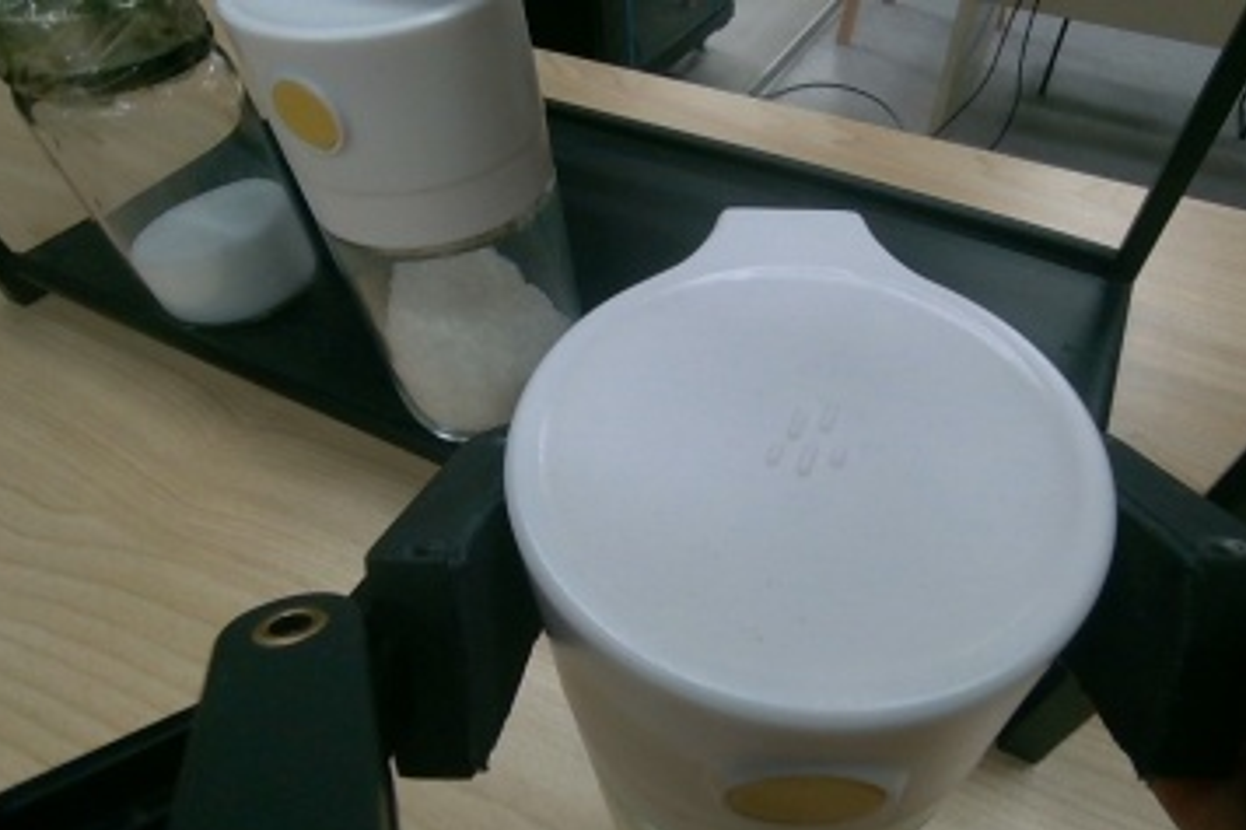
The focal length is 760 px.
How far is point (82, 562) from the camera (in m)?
0.222
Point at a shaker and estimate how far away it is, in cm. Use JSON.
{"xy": [414, 194], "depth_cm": 16.3}
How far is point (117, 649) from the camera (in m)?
0.205
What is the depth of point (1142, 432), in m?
0.264
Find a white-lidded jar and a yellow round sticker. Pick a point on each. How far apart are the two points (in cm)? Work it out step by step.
White-lidded jar: at (813, 527), depth: about 7.0 cm
Yellow round sticker: at (806, 800), depth: about 7.0 cm
Difference across the image: about 2.5 cm
Depth difference = 7.0 - 7.0 = 0.0 cm
Total distance = sqrt(difference across the image^2 + depth difference^2) = sqrt(2.5^2 + 0.0^2) = 2.5 cm
